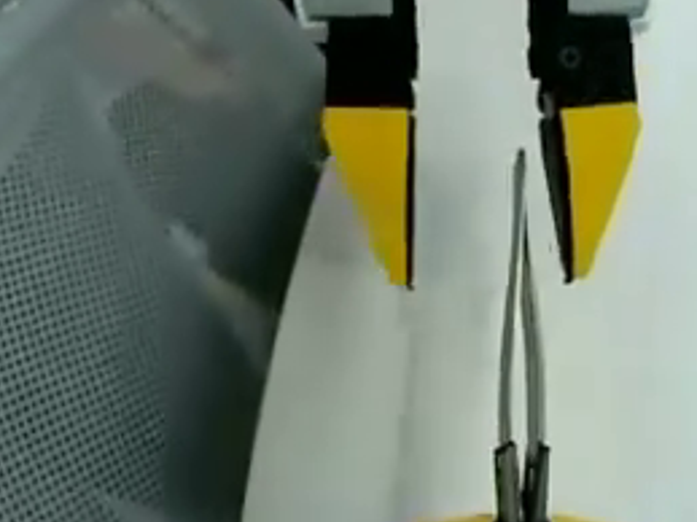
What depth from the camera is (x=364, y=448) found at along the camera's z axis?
0.671 feet

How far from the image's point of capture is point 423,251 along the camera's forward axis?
24.8cm

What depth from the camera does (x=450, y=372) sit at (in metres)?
0.21

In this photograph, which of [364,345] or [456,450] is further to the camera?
[364,345]

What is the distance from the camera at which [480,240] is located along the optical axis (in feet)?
0.80

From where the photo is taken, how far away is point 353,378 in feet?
0.73

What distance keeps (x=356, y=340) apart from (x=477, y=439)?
0.07m

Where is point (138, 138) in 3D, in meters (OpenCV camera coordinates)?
(-0.101, -0.054, 0.251)

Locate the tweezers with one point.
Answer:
(520,337)

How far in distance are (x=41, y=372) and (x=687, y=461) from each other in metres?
0.24

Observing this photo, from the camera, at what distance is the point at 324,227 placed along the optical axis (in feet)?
0.89

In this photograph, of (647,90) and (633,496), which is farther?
(647,90)

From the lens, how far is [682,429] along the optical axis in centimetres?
17.1

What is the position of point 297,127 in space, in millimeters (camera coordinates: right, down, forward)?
(-30, -72, 311)

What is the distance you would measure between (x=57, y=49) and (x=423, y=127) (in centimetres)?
19.2

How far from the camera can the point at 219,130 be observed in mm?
280

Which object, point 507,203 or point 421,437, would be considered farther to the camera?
point 507,203

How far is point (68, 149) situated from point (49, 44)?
0.163ft
